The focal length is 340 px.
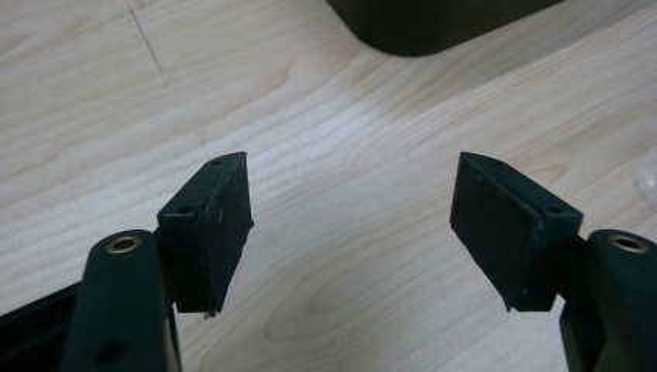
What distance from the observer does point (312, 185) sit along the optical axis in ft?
0.558

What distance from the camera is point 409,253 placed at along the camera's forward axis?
0.158 m

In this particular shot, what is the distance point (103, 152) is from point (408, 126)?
0.532 feet

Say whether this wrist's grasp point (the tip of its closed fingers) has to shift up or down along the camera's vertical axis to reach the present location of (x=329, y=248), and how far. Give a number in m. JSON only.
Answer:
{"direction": "down", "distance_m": 0.027}

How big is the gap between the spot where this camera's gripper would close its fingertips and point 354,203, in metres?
0.056

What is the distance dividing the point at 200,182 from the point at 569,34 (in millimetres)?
260

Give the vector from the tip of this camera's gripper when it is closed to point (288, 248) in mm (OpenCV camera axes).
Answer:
(-28, 27, 45)

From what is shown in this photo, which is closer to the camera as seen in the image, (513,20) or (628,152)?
(628,152)

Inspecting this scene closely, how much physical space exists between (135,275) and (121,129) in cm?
14.5

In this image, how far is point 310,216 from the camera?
163 millimetres

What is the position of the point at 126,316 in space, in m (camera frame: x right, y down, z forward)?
(-0.033, 0.021, 0.054)

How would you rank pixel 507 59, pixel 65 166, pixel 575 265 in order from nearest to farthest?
pixel 575 265
pixel 65 166
pixel 507 59

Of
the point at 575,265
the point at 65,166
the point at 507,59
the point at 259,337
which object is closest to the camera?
the point at 575,265

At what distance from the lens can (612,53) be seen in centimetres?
21.9

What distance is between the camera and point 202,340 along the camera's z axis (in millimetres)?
139

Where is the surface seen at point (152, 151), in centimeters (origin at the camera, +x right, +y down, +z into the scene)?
(-9.1, -1.8, 17.4)

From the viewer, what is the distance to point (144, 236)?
0.242ft

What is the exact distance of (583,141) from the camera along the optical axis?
18.9 cm

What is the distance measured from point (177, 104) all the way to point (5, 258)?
105 millimetres

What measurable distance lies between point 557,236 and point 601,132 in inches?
6.60

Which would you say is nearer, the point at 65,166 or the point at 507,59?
the point at 65,166

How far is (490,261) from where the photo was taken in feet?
0.293

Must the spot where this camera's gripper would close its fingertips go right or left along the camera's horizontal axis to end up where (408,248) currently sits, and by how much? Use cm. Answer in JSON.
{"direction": "right", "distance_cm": 2.8}

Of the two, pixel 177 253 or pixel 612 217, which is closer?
pixel 177 253

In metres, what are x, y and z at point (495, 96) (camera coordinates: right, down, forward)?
(0.099, -0.053, 0.200)

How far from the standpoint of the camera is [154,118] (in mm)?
182

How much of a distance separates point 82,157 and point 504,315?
217 millimetres
